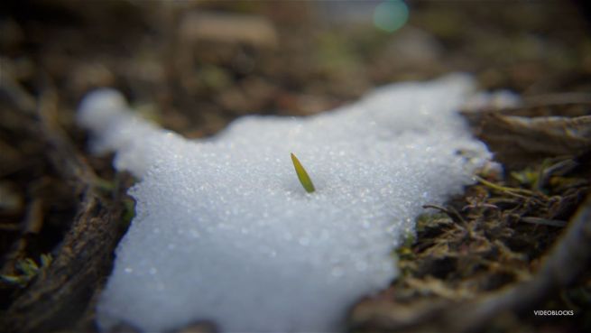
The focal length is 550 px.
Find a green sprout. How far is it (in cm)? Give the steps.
Pixel: (302, 175)
Edge pixels: (291, 152), (311, 192)
Size in the image = √((311 − 291)² + (192 − 152)²) = 45 px
Real size ≈ 1.5 cm
Depth = focal length × real size ÷ size in the image = 550 × 1.5 ÷ 45 = 18.3 cm
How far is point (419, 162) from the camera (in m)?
0.20
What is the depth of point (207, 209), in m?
0.18
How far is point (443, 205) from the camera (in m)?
0.19
